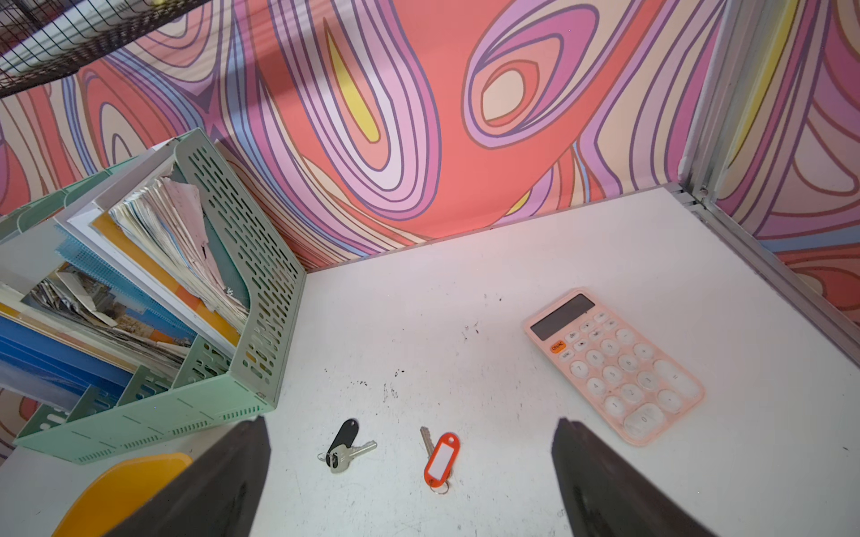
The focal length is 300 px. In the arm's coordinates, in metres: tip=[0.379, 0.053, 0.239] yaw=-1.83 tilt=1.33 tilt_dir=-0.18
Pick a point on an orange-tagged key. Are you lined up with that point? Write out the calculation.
Orange-tagged key: at (437, 470)
Where the gripper would land if lowered straight down: below the image
Gap right in the image ≈ -0.048 m
Gap up in the image ≈ 0.063 m
Image right, in the arm's axes = (cos(yaw), sin(yaw)) = (cos(-1.83), sin(-1.83)) = (-0.256, -0.967)
Image up, in the arm's axes = (-sin(yaw), cos(yaw)) = (0.967, -0.256)
Move = gap right × image right + gap up × image up = -0.048 × (-0.256, -0.967) + 0.063 × (0.967, -0.256) = (0.073, 0.030) m
New position = tip + move = (0.379, 0.053) + (0.073, 0.030) = (0.452, 0.083) m
Length of the move = √(0.073² + 0.030²) = 0.079 m
Lined up (within 0.02 m)? 0.079 ≥ 0.02, so no
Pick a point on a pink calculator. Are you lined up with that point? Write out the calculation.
Pink calculator: at (640, 388)
Where the gripper would land if lowered straight down: below the image
Gap right in the image ≈ 0.154 m
Gap up in the image ≈ 0.107 m
Image right, in the arm's axes = (cos(yaw), sin(yaw)) = (cos(-1.83), sin(-1.83)) = (-0.256, -0.967)
Image up, in the arm's axes = (-sin(yaw), cos(yaw)) = (0.967, -0.256)
Move = gap right × image right + gap up × image up = 0.154 × (-0.256, -0.967) + 0.107 × (0.967, -0.256) = (0.064, -0.176) m
New position = tip + move = (0.379, 0.053) + (0.064, -0.176) = (0.443, -0.123) m
Length of the move = √(0.064² + (-0.176)²) = 0.187 m
Lined up (within 0.02 m)? 0.187 ≥ 0.02, so no
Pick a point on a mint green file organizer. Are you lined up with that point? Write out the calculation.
Mint green file organizer: at (222, 388)
Where the gripper would land if lowered straight down: below the image
Gap right in the image ≈ -0.296 m
Gap up in the image ≈ 0.146 m
Image right, in the arm's axes = (cos(yaw), sin(yaw)) = (cos(-1.83), sin(-1.83)) = (-0.256, -0.967)
Image up, in the arm's axes = (-sin(yaw), cos(yaw)) = (0.967, -0.256)
Move = gap right × image right + gap up × image up = -0.296 × (-0.256, -0.967) + 0.146 × (0.967, -0.256) = (0.217, 0.249) m
New position = tip + move = (0.379, 0.053) + (0.217, 0.249) = (0.596, 0.302) m
Length of the move = √(0.217² + 0.249²) = 0.330 m
Lined up (within 0.02 m)? 0.330 ≥ 0.02, so no
